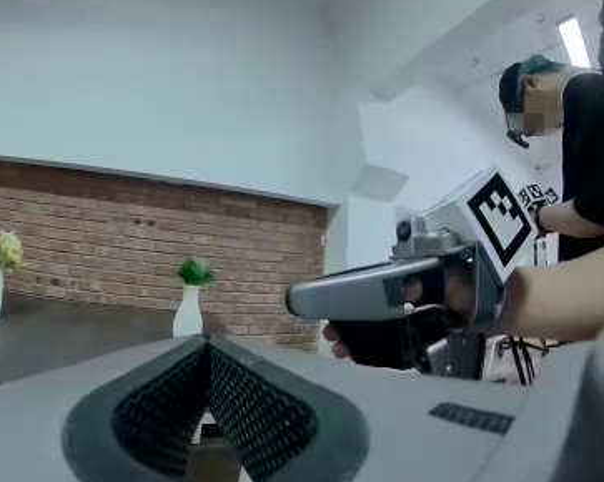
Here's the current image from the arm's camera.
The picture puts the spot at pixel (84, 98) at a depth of 0.803 m.
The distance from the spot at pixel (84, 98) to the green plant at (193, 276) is 1.083 m.
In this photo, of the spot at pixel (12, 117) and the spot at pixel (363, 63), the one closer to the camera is the spot at pixel (12, 117).
